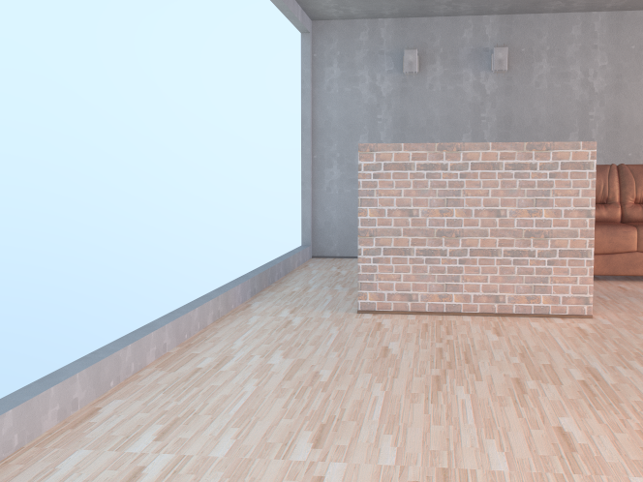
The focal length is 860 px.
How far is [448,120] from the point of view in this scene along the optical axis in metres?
8.82

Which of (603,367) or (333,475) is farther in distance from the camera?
(603,367)

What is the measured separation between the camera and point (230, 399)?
329 centimetres

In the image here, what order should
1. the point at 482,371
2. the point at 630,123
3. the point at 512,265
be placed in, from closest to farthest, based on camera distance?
1. the point at 482,371
2. the point at 512,265
3. the point at 630,123

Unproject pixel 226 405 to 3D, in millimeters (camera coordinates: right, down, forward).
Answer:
(-358, 615, 3205)

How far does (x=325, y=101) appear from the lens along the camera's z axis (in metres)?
8.97

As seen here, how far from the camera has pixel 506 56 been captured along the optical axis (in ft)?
28.0

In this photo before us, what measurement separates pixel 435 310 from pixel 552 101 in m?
4.13

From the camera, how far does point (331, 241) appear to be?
907 cm

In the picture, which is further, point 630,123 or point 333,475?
point 630,123

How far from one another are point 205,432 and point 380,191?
8.97 ft

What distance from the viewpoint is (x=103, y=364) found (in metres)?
3.36

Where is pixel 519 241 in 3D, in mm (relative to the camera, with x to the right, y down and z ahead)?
(1196, 3, 5228)

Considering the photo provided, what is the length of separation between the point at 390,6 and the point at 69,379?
6039 millimetres

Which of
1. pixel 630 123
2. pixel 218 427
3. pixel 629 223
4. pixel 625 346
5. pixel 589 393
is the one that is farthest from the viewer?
pixel 630 123

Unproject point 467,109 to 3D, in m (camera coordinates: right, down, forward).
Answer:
(1.48, -1.33, 8.79)

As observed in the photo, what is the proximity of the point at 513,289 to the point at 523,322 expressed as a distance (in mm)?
274

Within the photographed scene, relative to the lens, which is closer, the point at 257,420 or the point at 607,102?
the point at 257,420

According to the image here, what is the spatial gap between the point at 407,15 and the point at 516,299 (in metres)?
4.30

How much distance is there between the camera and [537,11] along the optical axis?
27.9 feet

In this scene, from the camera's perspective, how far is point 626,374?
3.74 meters

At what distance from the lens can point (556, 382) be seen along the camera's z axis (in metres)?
3.57

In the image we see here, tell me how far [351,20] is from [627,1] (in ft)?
8.74
